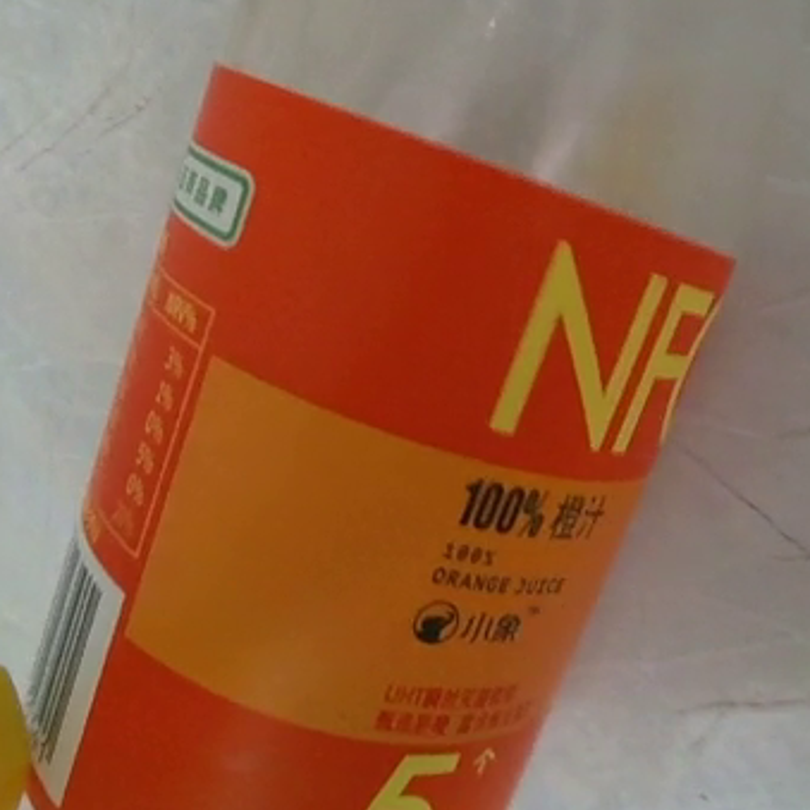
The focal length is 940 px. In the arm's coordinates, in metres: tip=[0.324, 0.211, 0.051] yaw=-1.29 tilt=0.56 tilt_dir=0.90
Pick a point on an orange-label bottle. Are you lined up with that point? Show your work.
Orange-label bottle: at (407, 364)
Going straight down, the gripper lands at: (587, 602)
Gap right in the picture ≈ -0.003 m
Gap up in the picture ≈ 0.034 m
Picture right, in the arm's axes = (cos(yaw), sin(yaw)) = (cos(-1.29), sin(-1.29)) = (0.277, -0.961)
Picture up, in the arm's axes = (-sin(yaw), cos(yaw)) = (0.961, 0.277)
Move = gap right × picture right + gap up × picture up = -0.003 × (0.277, -0.961) + 0.034 × (0.961, 0.277) = (0.032, 0.012) m
Target = tip + move = (0.324, 0.211) + (0.032, 0.012) = (0.356, 0.223) m
Length of the move = √(0.032² + 0.012²) = 0.034 m
Lined up (within 0.02 m)? 0.034 ≥ 0.02, so no
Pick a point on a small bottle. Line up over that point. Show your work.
Small bottle: at (440, 278)
Going straight down, the gripper lands at: (587, 602)
Gap right in the picture ≈ 0.001 m
Gap up in the picture ≈ 0.041 m
Picture right, in the arm's axes = (cos(yaw), sin(yaw)) = (cos(-1.29), sin(-1.29)) = (0.277, -0.961)
Picture up, in the arm's axes = (-sin(yaw), cos(yaw)) = (0.961, 0.277)
Move = gap right × picture right + gap up × picture up = 0.001 × (0.277, -0.961) + 0.041 × (0.961, 0.277) = (0.040, 0.010) m
Target = tip + move = (0.324, 0.211) + (0.040, 0.010) = (0.364, 0.221) m
Length of the move = √(0.040² + 0.010²) = 0.041 m
Already lined up (within 0.02 m)? 0.041 ≥ 0.02, so no
